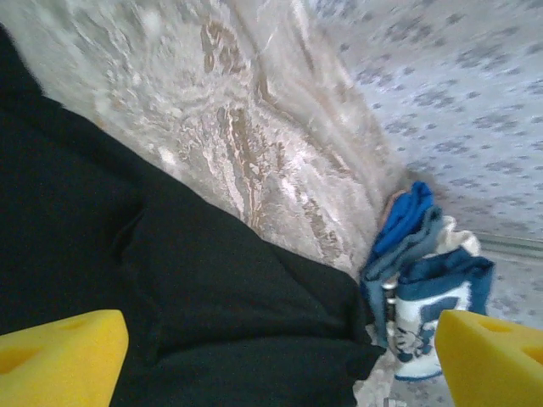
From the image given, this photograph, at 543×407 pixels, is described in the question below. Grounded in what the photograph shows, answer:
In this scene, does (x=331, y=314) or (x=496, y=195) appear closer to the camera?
(x=331, y=314)

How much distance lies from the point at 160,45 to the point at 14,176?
0.146 meters

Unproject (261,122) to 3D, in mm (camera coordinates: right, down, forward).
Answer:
(-15, -86, 353)

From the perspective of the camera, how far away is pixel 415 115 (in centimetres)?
49.2

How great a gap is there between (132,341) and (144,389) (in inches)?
1.93

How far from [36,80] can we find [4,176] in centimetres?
6.0

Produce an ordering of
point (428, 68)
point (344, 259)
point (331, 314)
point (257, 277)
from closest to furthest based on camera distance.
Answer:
point (257, 277) < point (428, 68) < point (331, 314) < point (344, 259)

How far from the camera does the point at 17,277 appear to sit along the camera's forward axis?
19.7 centimetres

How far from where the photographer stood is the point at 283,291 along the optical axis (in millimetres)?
385

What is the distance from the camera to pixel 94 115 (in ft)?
0.764

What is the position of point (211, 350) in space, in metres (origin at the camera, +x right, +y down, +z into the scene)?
(-0.061, 0.140, 0.316)

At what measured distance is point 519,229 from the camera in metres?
0.685

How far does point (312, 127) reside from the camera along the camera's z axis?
0.417 meters

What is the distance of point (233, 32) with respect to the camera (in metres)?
0.314

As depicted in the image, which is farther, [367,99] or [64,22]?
[367,99]

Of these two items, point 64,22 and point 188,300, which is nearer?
point 64,22

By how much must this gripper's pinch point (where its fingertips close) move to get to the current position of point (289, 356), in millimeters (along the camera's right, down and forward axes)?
(16, 154, 318)

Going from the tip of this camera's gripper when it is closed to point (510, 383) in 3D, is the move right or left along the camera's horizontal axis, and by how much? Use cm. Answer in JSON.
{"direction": "right", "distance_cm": 4.5}

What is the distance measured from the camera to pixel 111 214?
0.235 meters

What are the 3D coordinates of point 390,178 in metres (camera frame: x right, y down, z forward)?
(0.206, -0.046, 0.597)

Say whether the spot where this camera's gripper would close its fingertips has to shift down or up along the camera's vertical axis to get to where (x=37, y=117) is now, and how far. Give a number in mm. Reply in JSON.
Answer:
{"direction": "up", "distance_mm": 86}

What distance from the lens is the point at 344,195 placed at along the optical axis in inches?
19.15

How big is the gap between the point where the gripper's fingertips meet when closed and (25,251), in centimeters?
18.5

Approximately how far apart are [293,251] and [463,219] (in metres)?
0.517

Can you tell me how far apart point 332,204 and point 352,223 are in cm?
6.8

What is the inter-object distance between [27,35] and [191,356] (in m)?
0.271

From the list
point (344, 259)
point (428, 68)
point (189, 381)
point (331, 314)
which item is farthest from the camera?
point (344, 259)
